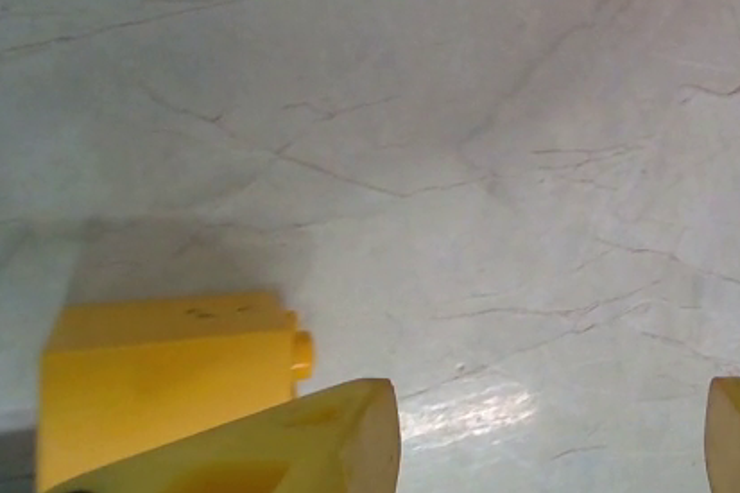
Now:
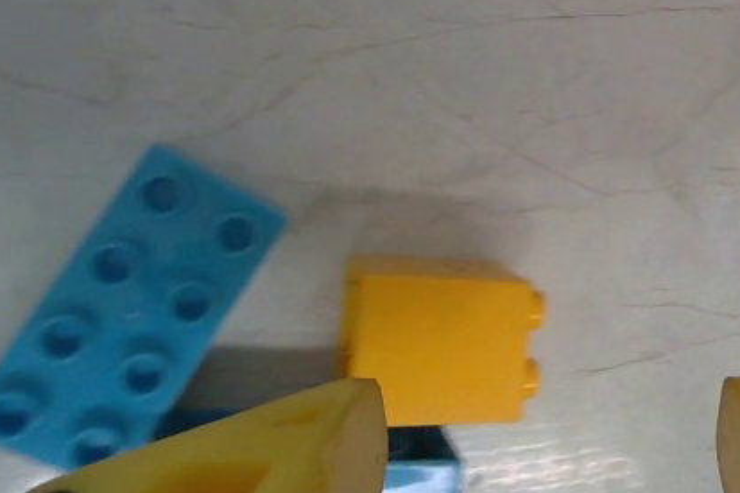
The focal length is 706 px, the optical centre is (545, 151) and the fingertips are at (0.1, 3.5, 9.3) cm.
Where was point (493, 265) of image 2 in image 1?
[260, 298]
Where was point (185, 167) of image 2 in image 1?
out of view
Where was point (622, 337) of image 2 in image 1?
[436, 354]
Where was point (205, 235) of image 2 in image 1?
out of view
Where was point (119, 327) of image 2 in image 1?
out of view
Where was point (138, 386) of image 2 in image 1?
out of view
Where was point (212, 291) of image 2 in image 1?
out of view
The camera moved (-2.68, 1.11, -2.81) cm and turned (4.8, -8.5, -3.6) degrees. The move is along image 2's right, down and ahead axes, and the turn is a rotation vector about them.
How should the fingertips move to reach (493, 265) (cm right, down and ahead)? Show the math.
Same point in image 1: (260, 298)
Lens distortion: small
Without the rotation = (260, 298) rotated by (-4.8, 8.5, 3.6) degrees = (361, 338)
Disparity in x = 361 − 493 = -132 px
Pixels from centre = 361 − 545 = -184 px
Depth = (focal length × move right − pixels from centre × move ahead) / disparity = (706 × (-2.68) − (-184) × (-2.81)) / (-132) = (-1892.08 − 517.04) / (-132) = -2409.12 / (-132) = 18.3 cm
Right of the camera = (x − centre x) × depth / focal length = (493 − 545) × 18.3 / 706 = -1.3 cm
Down from the camera = (y − centre y) × depth / focal length = (265 − 151) × 18.3 / 706 = 3.0 cm
From the fingertips = (right, down, depth) − fingertips = (-1.3, 3.0, 18.3) − (0.1, 3.5, 9.3) = (-1.4, -0.5, 9.0) cm
Is that point where the fingertips would close? no
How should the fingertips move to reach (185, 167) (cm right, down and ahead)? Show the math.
Same point in image 1: out of view, so can't triangulate
Estimated depth ≈ 14.4 cm
Right of the camera = (x − centre x) × depth / focal length = (185 − 545) × 14.4 / 706 = -7.3 cm
Down from the camera = (y − centre y) × depth / focal length = (167 − 151) × 14.4 / 706 = 0.3 cm
From the fingertips = (right, down, depth) − fingertips = (-7.3, 0.3, 14.4) − (0.1, 3.5, 9.3) = (-7.4, -3.2, 5.1) cm
Is that point where the fingertips would close? no
